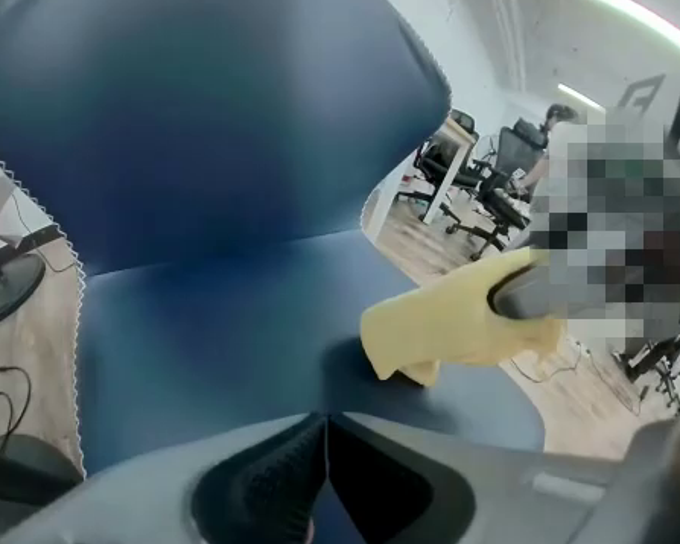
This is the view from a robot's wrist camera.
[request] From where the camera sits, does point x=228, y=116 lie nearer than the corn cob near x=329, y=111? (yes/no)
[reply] There isn't a corn cob in this view.
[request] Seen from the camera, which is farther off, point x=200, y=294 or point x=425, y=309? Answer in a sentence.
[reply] Point x=200, y=294, it's more distant.
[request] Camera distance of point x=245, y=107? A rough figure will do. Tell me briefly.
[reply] Approximately 18 cm.
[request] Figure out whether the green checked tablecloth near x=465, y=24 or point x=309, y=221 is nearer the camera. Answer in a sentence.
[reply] No green checked tablecloth in view, so I can't say.
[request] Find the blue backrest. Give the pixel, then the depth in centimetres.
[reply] x=189, y=102, 14 cm
